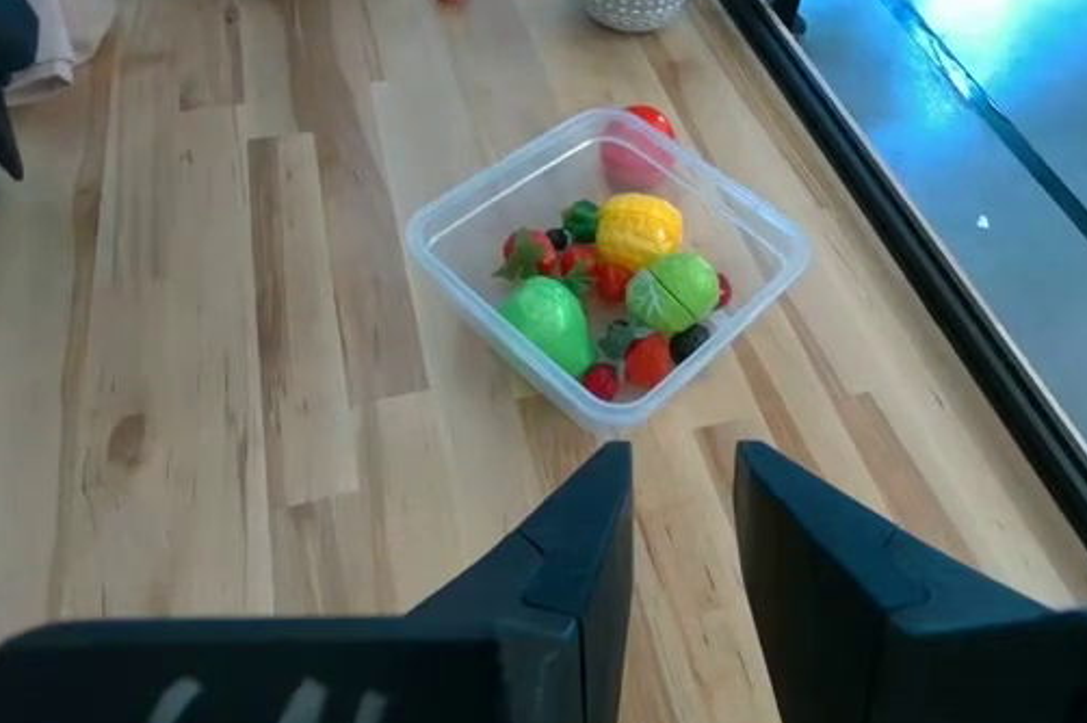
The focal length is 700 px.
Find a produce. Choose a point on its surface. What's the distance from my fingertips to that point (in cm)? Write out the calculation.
Where the fingertips would meet: pixel (685, 472), depth: about 10.9 cm
Produce: pixel (639, 219), depth: about 41.5 cm
Ahead = object depth - fingertip depth = 41.5 - 10.9 = 30.6 cm
Right of the fingertips: about 0.3 cm
Down from the fingertips: about -9.7 cm
Distance = sqrt(ahead^2 + right^2 + down^2) = sqrt(30.6^2 + 0.3^2 + (-9.7)^2) = 32.1 cm
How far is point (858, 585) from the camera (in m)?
0.063
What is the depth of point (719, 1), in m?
0.657
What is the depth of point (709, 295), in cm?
39.6
